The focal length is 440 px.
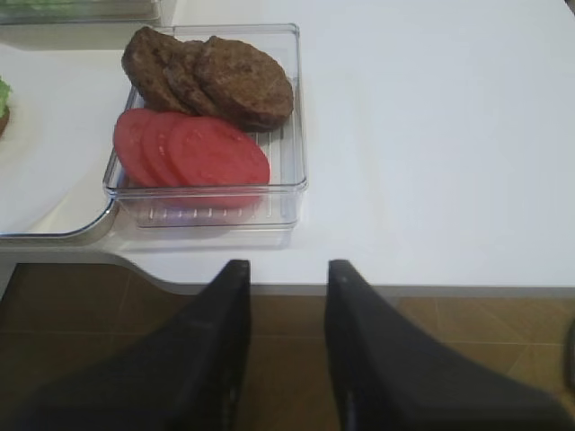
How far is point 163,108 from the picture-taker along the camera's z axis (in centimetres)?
33.9

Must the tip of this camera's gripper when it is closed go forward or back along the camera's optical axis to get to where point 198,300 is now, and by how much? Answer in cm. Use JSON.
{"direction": "back", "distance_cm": 3.0}

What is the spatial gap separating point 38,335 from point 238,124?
1.03 meters

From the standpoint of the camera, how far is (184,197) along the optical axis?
294 millimetres

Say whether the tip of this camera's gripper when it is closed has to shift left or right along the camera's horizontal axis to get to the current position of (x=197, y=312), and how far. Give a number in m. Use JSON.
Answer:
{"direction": "left", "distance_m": 0.018}

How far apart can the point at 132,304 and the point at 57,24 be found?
2.821ft

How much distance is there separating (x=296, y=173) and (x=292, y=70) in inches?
4.90

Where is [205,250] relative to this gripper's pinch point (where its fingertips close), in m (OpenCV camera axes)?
(-0.060, 0.009, 0.190)

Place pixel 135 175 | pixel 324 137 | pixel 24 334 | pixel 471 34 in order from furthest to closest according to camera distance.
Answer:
pixel 24 334, pixel 471 34, pixel 324 137, pixel 135 175

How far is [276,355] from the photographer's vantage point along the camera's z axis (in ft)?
3.66

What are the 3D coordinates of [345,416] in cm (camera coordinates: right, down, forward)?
(1.2, 4.5, 9.3)

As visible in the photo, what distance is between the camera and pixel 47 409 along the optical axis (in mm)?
51

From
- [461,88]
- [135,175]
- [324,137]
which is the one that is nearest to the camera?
[135,175]

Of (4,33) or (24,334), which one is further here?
(24,334)

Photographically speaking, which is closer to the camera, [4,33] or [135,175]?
[135,175]

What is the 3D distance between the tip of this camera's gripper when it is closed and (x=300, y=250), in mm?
191

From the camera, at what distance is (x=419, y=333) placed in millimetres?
80

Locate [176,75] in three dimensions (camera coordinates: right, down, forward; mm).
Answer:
(-89, -99, 344)

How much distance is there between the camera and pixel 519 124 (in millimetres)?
392

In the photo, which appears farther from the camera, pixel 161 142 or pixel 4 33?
pixel 4 33

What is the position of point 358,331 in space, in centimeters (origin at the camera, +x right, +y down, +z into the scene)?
(1.2, 2.3, 7.9)

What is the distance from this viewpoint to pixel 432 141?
0.38 meters

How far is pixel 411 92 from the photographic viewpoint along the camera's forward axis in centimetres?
41.7

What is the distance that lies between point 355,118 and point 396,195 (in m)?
0.09

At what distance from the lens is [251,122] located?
35.4 cm

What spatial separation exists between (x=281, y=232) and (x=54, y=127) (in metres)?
0.23

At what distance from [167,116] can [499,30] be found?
0.37 meters
